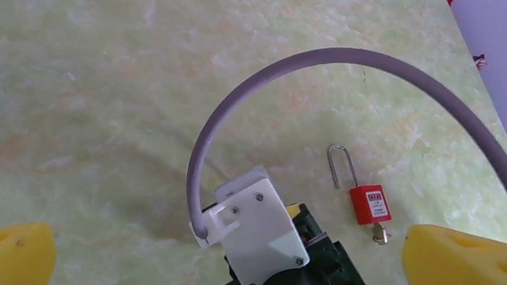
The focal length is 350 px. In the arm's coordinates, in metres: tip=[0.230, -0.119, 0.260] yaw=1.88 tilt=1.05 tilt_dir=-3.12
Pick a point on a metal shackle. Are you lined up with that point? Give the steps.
Metal shackle: at (335, 146)
Where the gripper would land if lowered vertically: (97, 264)
Error right in the picture ≈ 0.279 m
Error up in the picture ≈ 0.156 m
Picture right, in the arm's axes = (cos(yaw), sin(yaw)) = (cos(1.88), sin(1.88)) = (-0.304, 0.953)
Picture up, in the arm's axes = (-sin(yaw), cos(yaw)) = (-0.953, -0.304)
Move = error right × picture right + error up × picture up = 0.279 × (-0.304, 0.953) + 0.156 × (-0.953, -0.304) = (-0.233, 0.218) m
Goal = tip + move = (0.230, -0.119) + (-0.233, 0.218) = (-0.003, 0.099) m
Distance to move = √((-0.233)² + 0.218²) = 0.319 m
Lined up (within 0.02 m)? 0.319 ≥ 0.02, so no
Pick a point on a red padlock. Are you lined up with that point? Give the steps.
Red padlock: at (369, 199)
Where the gripper would land if lowered vertically: (97, 264)
Error right in the picture ≈ 0.306 m
Error up in the picture ≈ 0.085 m
Picture right, in the arm's axes = (cos(yaw), sin(yaw)) = (cos(1.88), sin(1.88)) = (-0.304, 0.953)
Picture up, in the arm's axes = (-sin(yaw), cos(yaw)) = (-0.953, -0.304)
Move = error right × picture right + error up × picture up = 0.306 × (-0.304, 0.953) + 0.085 × (-0.953, -0.304) = (-0.174, 0.266) m
Goal = tip + move = (0.230, -0.119) + (-0.174, 0.266) = (0.056, 0.147) m
Distance to move = √((-0.174)² + 0.266²) = 0.318 m
Lined up (within 0.02 m)? 0.318 ≥ 0.02, so no
